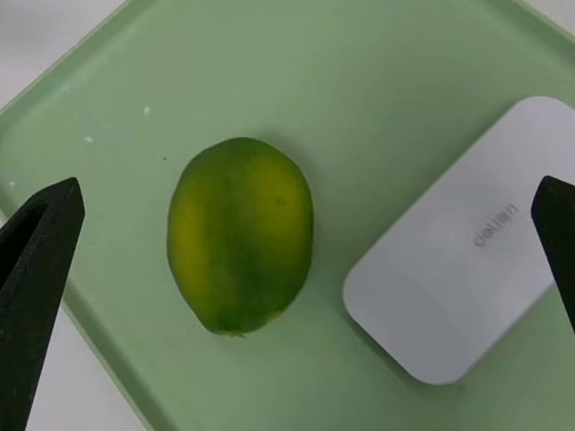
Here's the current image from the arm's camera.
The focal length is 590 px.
Input: What is the depth value of the spot at [260, 59]?
A. 15.7 centimetres
B. 3.7 centimetres
C. 7.6 centimetres
D. 32.4 centimetres
Output: D
Input: What is the depth value of the spot at [235, 326]?
A. 12.0 centimetres
B. 16.9 centimetres
C. 8.5 centimetres
D. 23.9 centimetres
Output: D
Input: What is the depth value of the spot at [73, 141]?
A. 20.6 centimetres
B. 52.3 centimetres
C. 32.8 centimetres
D. 13.0 centimetres
Output: C
Input: What is the depth value of the spot at [32, 30]?
A. 64.8 centimetres
B. 36.3 centimetres
Output: B
Input: What is the depth value of the spot at [418, 191]?
A. 15.7 centimetres
B. 95.0 centimetres
C. 52.1 centimetres
D. 28.6 centimetres
Output: D
Input: What is the depth value of the spot at [538, 213]?
A. 6.7 centimetres
B. 12.0 centimetres
C. 21.6 centimetres
Output: B
